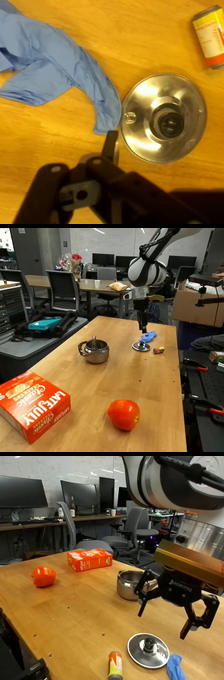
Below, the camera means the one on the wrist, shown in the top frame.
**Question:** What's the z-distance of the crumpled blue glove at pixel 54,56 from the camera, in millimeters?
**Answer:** Looks like 202 mm.

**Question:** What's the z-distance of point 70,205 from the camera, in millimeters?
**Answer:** Looks like 113 mm.

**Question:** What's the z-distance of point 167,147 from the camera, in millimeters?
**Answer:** Looks like 232 mm.

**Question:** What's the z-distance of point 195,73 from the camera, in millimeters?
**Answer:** Looks like 234 mm.

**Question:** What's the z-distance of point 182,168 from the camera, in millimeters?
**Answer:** Looks like 253 mm.

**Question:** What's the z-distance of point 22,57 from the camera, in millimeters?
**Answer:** Looks like 196 mm.

